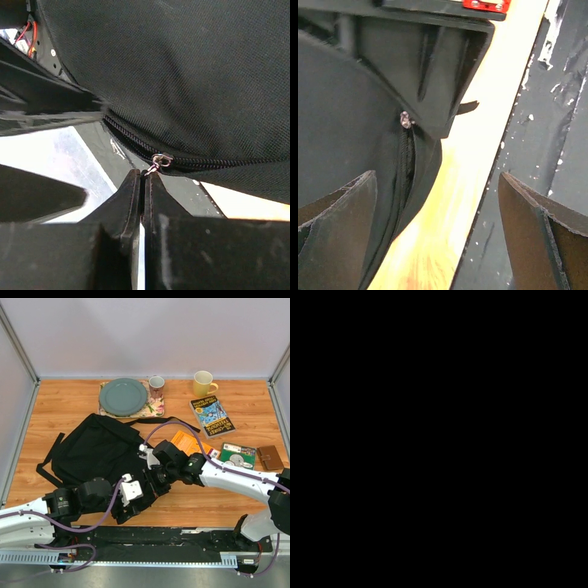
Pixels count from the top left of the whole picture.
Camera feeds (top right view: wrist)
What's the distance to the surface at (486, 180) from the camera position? about 11in
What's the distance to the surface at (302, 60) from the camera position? about 11in
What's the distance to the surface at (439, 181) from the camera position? about 11in
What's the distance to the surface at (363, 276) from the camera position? about 10in
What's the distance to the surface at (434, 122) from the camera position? about 6in
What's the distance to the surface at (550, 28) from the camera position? about 12in
